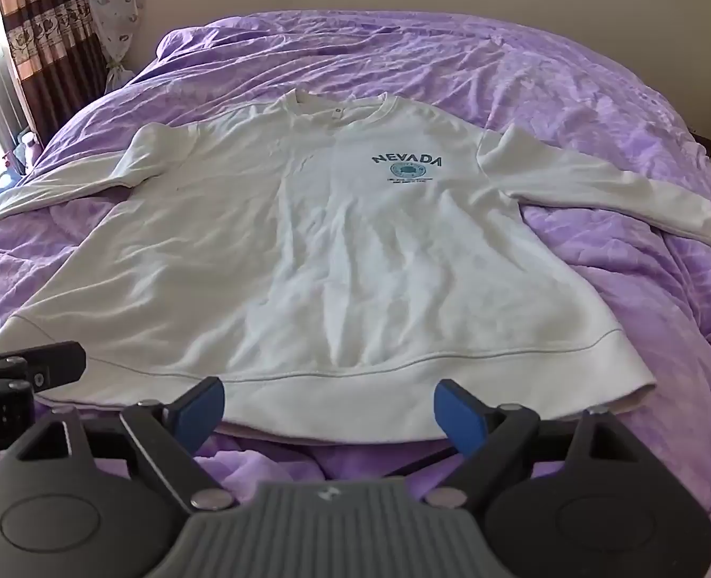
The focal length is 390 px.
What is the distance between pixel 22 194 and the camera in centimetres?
41.6

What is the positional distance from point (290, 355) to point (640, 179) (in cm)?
61.0

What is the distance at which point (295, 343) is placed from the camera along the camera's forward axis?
26.9 centimetres

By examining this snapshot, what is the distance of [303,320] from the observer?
292 millimetres

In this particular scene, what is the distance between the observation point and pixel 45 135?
49.97 inches

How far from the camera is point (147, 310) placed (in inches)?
11.54

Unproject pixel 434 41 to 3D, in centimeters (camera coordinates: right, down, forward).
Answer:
(23.0, -68.3, 93.9)

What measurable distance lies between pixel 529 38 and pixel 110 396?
134.3cm

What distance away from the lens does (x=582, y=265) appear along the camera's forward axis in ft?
1.204

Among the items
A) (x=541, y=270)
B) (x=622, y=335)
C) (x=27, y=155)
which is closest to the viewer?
(x=622, y=335)

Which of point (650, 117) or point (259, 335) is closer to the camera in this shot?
point (259, 335)

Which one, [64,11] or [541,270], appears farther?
[64,11]

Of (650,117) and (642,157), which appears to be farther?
(650,117)

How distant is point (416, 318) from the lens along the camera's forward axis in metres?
0.267

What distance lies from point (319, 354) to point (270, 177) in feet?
1.068

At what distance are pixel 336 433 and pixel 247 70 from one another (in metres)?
0.774

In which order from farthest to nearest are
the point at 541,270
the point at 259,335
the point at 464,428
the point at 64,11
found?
the point at 64,11 → the point at 541,270 → the point at 259,335 → the point at 464,428

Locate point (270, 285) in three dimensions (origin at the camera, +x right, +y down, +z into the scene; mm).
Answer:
(-78, -3, 363)

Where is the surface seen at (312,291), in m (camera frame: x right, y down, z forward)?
(-0.035, 0.002, 0.328)

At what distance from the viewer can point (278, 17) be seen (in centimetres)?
105.7

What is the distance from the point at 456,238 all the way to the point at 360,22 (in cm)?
101.5

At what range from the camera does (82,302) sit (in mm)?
277

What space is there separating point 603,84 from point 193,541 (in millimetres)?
1097
